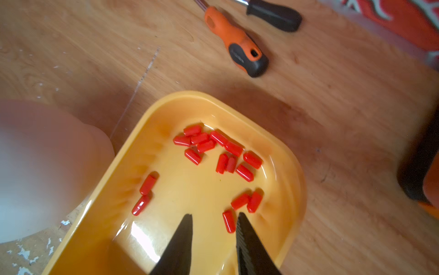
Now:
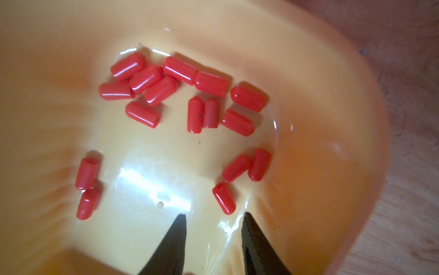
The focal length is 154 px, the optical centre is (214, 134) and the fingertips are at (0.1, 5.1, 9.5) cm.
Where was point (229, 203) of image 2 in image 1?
[231, 225]
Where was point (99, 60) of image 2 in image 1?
[178, 124]
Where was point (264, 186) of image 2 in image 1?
[256, 217]
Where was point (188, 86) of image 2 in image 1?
[221, 147]
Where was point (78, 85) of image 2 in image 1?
[166, 135]
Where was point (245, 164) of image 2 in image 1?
[245, 199]
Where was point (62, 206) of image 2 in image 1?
[125, 203]
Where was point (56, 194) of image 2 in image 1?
[126, 194]
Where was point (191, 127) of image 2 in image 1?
[218, 169]
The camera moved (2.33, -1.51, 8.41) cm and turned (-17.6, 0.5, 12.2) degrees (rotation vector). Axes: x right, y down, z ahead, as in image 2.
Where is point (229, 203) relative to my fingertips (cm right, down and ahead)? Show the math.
Same point in image 1: (231, 225)
Lens distortion: small
Without the rotation = (231, 225) rotated by (17.6, -0.5, -12.2) degrees = (240, 165)
Disparity in y = 165 − 203 = -38 px
Pixels from centre = 165 − 134 = 31 px
Depth = (focal length × move down − pixels from centre × move ahead) ÷ disparity = (154 × (-1.51) − 31 × 8.41) ÷ (-38) = (-232.54 − 260.71) ÷ (-38) = -493.25 ÷ (-38) = 13.0 cm
Right of the camera ≈ 1.2 cm
Down from the camera ≈ 5.4 cm
Offset = (right, down, depth) − fingertips = (1.2, 5.4, 13.0) − (0.1, 5.1, 9.5) = (1.1, 0.3, 3.5) cm
Is that point where the fingertips would close? no
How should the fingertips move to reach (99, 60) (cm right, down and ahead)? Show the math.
Same point in image 1: (178, 124)
Lens distortion: small
Without the rotation = (178, 124) rotated by (17.6, -0.5, -12.2) degrees = (168, 83)
Disparity in x = 168 − 99 = 69 px
Pixels from centre = 168 − 214 = -46 px
Depth = (focal length × move right − pixels from centre × move ahead) ÷ disparity = (154 × 2.33 − (-46) × 8.41) ÷ 69 = (358.82 − (-386.86)) ÷ 69 = 745.68 ÷ 69 = 10.8 cm
Right of the camera ≈ -8.1 cm
Down from the camera ≈ -4.8 cm
Offset = (right, down, depth) − fingertips = (-8.1, -4.8, 10.8) − (0.1, 5.1, 9.5) = (-8.2, -9.9, 1.3) cm
Is that point where the fingertips would close? no
